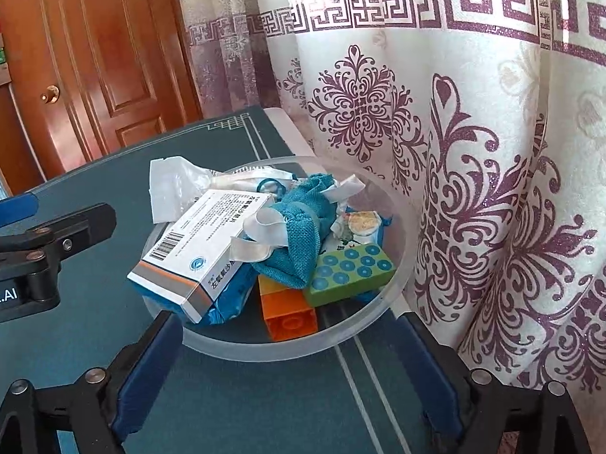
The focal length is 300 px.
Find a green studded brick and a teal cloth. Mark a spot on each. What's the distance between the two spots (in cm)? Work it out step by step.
Green studded brick: at (346, 273), depth ≈ 17.8 cm
Teal cloth: at (300, 214), depth ≈ 16.6 cm
Difference in the image plane ≈ 4.5 cm
Depth difference = 17.8 - 16.6 = 1.2 cm
Distance = √(difference in the image plane² + depth difference²) = √(4.5² + 1.2²) = 4.7 cm
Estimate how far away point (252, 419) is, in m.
0.16
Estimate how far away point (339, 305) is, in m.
0.21
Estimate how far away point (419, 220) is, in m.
0.24
